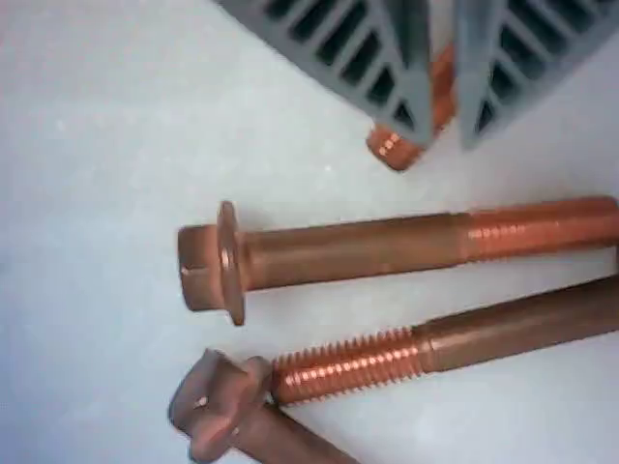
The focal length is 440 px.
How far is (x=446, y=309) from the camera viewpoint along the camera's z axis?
158mm

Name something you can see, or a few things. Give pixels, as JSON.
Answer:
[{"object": "bolt", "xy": [392, 149]}]

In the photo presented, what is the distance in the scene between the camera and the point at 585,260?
0.522 ft

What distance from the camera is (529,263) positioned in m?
0.160

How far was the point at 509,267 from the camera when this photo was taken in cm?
16.0

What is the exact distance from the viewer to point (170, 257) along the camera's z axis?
166mm
